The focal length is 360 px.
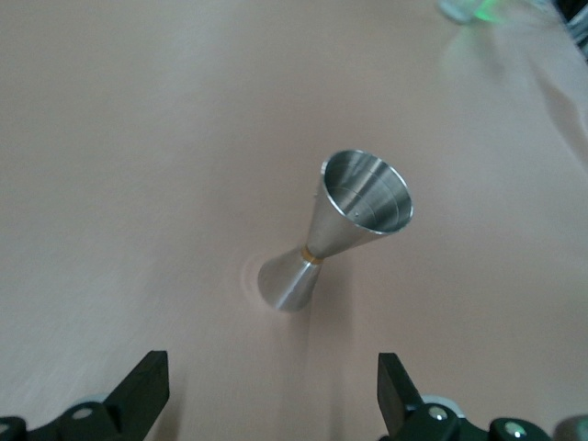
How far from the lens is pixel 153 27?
1.092 ft

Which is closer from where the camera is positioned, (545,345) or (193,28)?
(545,345)

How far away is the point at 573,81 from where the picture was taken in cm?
72.3

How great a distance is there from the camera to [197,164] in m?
0.271

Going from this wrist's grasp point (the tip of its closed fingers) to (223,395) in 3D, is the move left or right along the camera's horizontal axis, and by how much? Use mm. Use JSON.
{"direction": "left", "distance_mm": 30}

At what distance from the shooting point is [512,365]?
0.284 metres

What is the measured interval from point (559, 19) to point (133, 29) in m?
1.126

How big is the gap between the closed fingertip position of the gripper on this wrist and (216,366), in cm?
5.6

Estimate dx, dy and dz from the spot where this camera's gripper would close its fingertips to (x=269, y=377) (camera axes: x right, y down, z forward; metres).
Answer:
(-0.006, 0.028, 0.046)

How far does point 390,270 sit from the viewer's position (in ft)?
0.945

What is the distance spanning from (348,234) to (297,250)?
3.69 inches

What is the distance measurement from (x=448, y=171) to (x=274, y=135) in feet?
0.667

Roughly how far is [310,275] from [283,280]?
19 mm

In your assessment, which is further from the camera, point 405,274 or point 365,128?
point 365,128

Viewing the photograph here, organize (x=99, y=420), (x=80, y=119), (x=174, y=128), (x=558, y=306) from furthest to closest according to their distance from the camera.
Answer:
(x=558, y=306) > (x=174, y=128) > (x=80, y=119) > (x=99, y=420)

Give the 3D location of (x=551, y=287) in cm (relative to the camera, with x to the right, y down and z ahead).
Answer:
(25.6, 6.3, 35.5)

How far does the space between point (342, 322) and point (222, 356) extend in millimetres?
86

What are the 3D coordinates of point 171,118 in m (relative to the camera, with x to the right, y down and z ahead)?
(-0.101, -0.085, 0.284)

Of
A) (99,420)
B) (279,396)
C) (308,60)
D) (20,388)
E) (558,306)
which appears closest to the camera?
(99,420)

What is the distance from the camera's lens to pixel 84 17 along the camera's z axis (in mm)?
305

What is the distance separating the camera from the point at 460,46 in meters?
0.598

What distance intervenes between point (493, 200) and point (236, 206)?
29.7 centimetres

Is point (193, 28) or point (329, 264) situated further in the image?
point (193, 28)

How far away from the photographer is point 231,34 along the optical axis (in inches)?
14.71

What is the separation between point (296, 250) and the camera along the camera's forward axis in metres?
0.250

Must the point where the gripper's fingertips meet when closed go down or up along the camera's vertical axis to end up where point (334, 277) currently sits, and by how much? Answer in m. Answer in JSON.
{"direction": "up", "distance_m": 0.023}

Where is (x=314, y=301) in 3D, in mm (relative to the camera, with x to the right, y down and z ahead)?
(12, 54, 248)
